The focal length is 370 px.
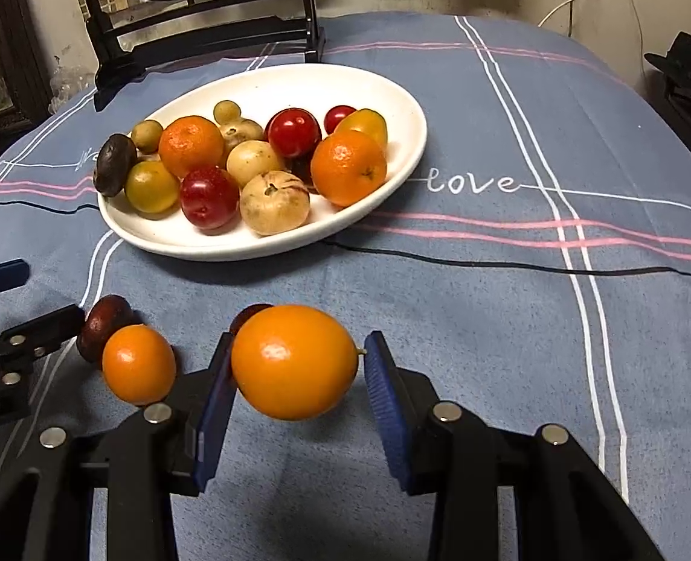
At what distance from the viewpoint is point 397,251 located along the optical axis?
0.692 ft

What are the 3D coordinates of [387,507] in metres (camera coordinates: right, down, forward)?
(0.019, 0.093, 0.131)

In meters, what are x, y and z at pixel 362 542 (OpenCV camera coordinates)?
(0.010, 0.106, 0.122)

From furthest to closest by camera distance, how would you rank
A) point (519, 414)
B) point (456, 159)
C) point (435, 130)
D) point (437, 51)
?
1. point (437, 51)
2. point (435, 130)
3. point (456, 159)
4. point (519, 414)

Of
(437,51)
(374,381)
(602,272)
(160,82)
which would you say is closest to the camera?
(374,381)

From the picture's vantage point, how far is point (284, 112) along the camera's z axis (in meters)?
0.214

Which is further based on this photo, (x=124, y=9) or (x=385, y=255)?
(x=124, y=9)

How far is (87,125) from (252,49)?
281 millimetres

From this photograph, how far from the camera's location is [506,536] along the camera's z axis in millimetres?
116

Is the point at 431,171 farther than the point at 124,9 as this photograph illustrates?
No

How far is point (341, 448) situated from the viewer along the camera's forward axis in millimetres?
148

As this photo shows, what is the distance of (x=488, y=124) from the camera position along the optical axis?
0.283 meters

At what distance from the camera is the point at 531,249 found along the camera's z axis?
20.0cm

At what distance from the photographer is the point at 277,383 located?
9.5 centimetres

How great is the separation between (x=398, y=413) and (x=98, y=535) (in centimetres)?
15.9

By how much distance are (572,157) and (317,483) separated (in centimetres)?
28.5

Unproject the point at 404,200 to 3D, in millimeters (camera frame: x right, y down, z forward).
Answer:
(40, -52, 237)

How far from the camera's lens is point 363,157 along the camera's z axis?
200 millimetres

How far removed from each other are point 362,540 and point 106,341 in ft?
0.516

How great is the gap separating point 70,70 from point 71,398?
1.605m

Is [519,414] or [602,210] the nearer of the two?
[519,414]

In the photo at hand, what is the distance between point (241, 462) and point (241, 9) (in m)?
1.237

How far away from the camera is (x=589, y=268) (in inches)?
7.33
